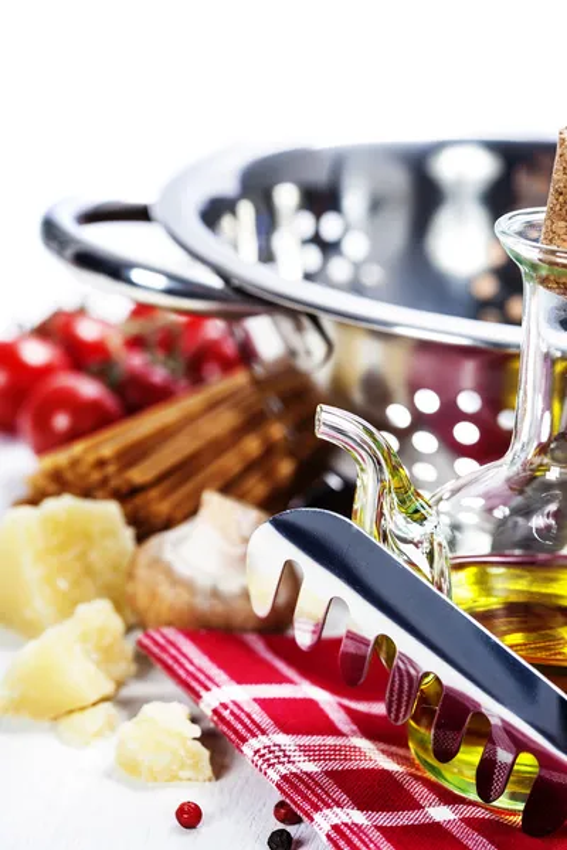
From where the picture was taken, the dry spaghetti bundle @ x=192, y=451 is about 0.811m away.
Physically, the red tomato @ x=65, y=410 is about 0.043m in length.
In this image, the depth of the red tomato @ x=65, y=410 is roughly 0.863m.
